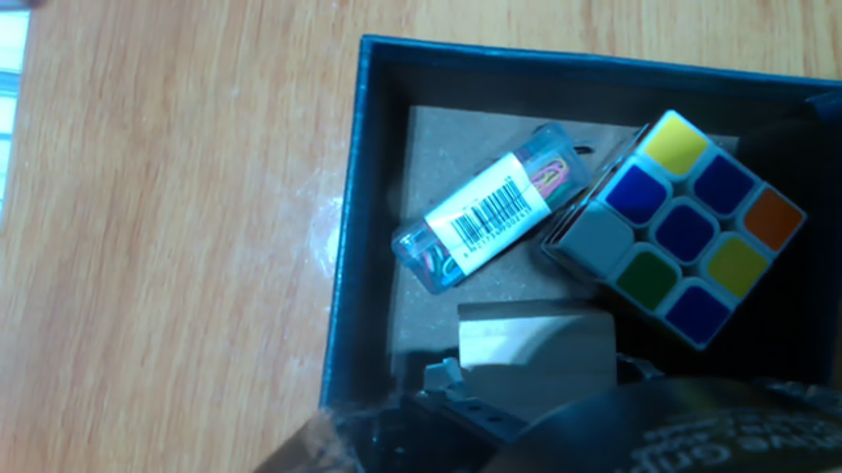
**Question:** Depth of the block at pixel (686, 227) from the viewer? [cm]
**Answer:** 19 cm

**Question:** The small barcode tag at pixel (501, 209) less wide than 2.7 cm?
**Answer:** yes

